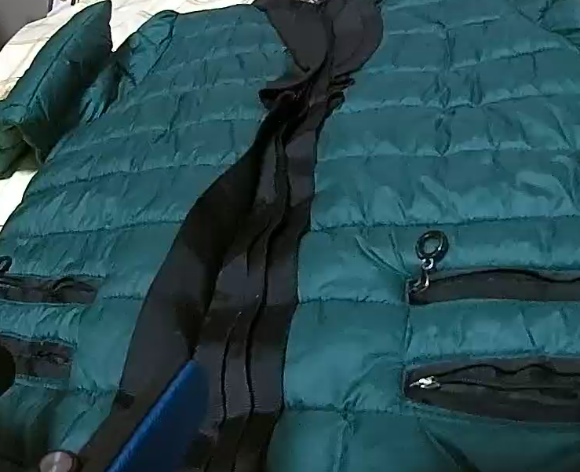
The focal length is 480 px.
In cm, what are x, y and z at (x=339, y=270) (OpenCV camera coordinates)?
(2.1, 1.4, 20.1)

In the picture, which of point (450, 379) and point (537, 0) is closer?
point (450, 379)

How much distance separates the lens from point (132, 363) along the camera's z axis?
0.192 metres

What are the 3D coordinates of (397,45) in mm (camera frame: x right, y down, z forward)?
(76, -143, 333)

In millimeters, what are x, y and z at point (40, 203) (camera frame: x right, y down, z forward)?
(-185, -21, 318)

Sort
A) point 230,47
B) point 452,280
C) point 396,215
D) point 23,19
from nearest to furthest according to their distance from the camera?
point 452,280
point 396,215
point 230,47
point 23,19

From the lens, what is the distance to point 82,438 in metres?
0.173

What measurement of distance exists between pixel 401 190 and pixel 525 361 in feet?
0.334

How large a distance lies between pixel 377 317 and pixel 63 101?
338 millimetres

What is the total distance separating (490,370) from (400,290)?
1.99 inches

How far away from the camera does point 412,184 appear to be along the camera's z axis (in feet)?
0.731

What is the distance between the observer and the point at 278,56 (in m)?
0.368

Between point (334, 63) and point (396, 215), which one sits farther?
point (334, 63)

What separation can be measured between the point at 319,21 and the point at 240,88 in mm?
93

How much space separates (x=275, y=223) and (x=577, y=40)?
0.753 feet

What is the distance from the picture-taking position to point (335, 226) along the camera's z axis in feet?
0.733

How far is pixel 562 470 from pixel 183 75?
1.261 feet

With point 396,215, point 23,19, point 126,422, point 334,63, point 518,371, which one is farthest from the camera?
point 23,19

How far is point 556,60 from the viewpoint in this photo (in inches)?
10.02

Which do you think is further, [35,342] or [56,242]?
[56,242]

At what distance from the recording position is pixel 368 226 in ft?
0.711

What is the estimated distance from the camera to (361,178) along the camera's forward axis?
235mm

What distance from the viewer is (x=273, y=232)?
23.1cm
